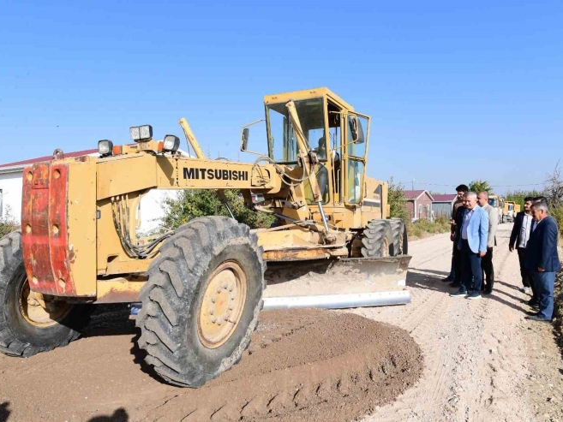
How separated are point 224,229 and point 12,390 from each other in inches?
79.4

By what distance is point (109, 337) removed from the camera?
4815 mm

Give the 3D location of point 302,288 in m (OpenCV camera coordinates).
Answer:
(0.28, 1.07, 6.39)

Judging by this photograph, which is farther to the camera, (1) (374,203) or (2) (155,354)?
(1) (374,203)

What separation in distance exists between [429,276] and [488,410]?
6542mm

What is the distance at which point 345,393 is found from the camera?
3.63 m

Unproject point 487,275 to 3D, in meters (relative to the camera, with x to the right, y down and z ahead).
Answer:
(3.45, 1.08, 7.73)

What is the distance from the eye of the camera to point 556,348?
4.99 m

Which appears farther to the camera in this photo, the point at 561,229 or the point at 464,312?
the point at 561,229

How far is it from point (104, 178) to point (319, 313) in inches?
132

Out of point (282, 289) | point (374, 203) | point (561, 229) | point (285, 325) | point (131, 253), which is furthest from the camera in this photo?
point (561, 229)

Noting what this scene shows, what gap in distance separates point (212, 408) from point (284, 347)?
4.52 feet

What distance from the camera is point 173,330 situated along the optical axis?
3.23 metres

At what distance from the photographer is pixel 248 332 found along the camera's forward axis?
13.3ft

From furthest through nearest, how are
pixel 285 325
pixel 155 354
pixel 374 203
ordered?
pixel 374 203
pixel 285 325
pixel 155 354

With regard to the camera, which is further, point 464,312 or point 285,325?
point 464,312

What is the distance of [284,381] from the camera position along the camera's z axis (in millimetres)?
3715

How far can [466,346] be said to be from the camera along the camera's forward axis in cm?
487

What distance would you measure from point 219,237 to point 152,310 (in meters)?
0.80

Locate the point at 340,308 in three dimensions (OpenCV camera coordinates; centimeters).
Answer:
(81, 133, 629)

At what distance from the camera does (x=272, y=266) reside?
6410mm

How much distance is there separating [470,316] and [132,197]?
4664 millimetres

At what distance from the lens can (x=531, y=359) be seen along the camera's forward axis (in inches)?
181
